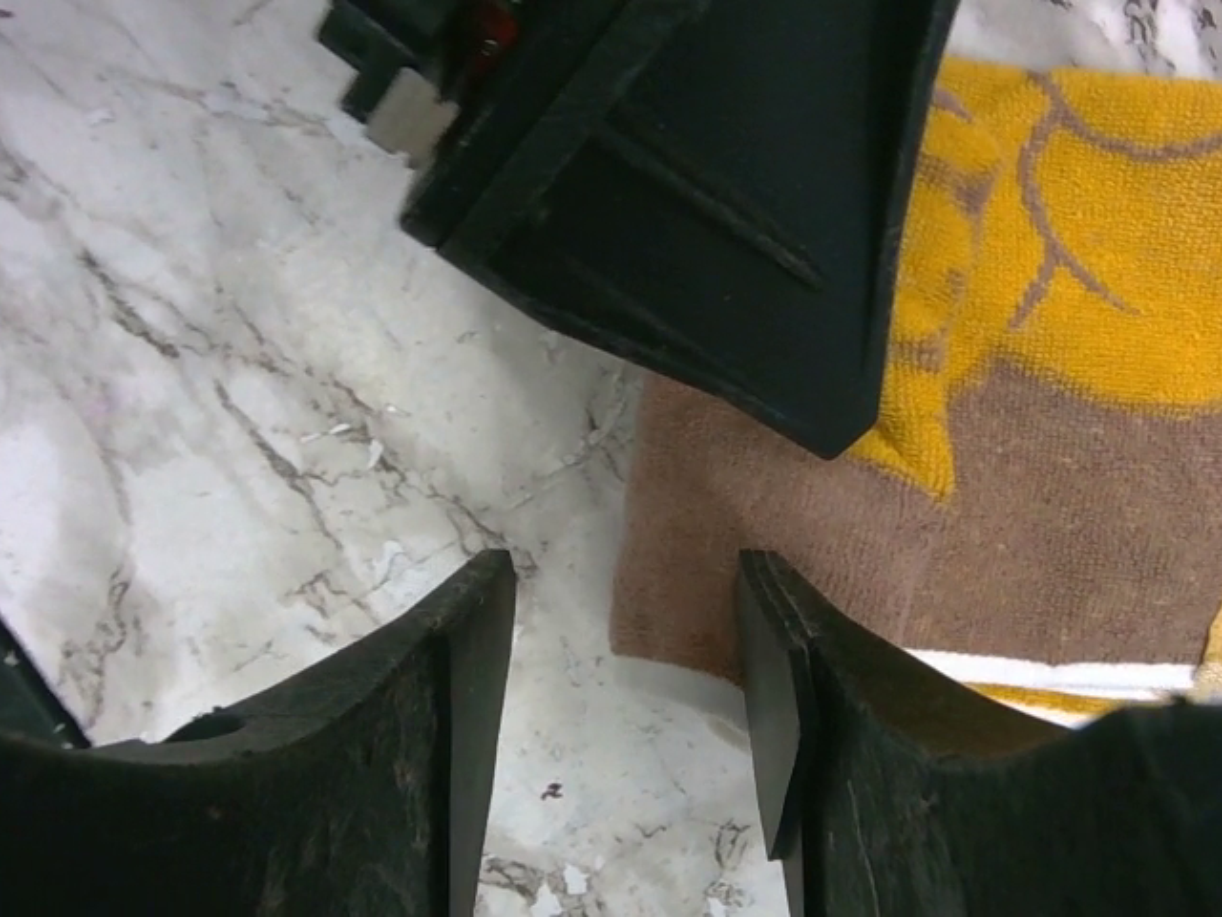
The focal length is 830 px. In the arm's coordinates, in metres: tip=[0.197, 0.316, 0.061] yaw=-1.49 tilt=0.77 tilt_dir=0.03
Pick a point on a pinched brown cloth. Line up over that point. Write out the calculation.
Pinched brown cloth: pixel (1054, 530)
Spot straight below the gripper: (626, 540)
Error right in the image ~ 0.098 m
Error up in the image ~ -0.002 m
Image right, in the arm's axes = (cos(yaw), sin(yaw)) = (cos(-1.49), sin(-1.49)) = (0.081, -0.997)
Image up, in the arm's axes = (-sin(yaw), cos(yaw)) = (0.997, 0.081)
Move = error right * image right + error up * image up = 0.098 * (0.081, -0.997) + (-0.002) * (0.997, 0.081) = (0.006, -0.098) m
Target = tip + move = (0.197, 0.316) + (0.006, -0.098) = (0.203, 0.218) m
Distance to move = sqrt(0.006**2 + (-0.098)**2) = 0.098 m
Lined up before the move (within 0.02 m)? 0.098 >= 0.02, so no
